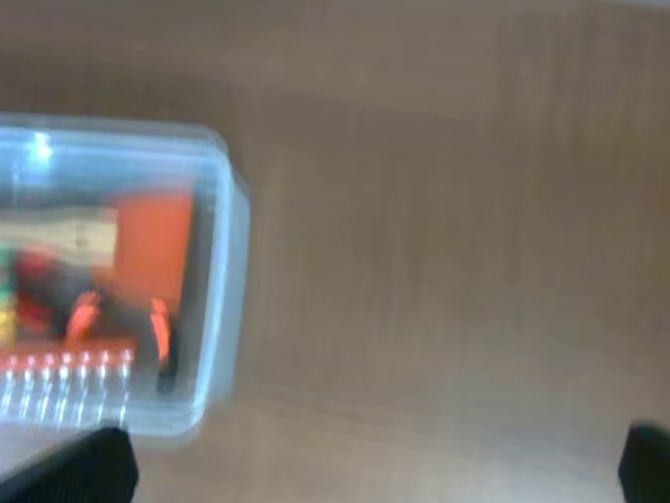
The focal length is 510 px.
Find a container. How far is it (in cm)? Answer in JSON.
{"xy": [64, 223], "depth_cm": 39.0}
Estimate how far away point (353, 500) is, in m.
0.394
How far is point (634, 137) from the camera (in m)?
0.424
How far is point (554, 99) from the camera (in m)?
0.431
